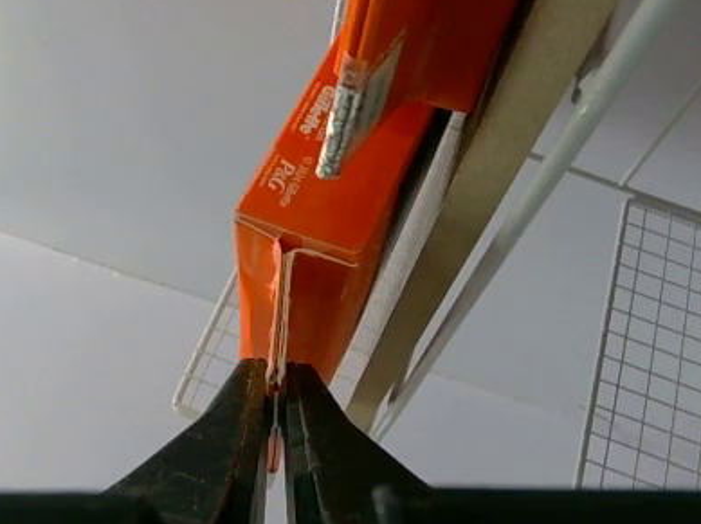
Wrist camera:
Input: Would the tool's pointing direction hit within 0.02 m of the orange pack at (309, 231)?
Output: no
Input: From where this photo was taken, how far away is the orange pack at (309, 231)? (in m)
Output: 0.127
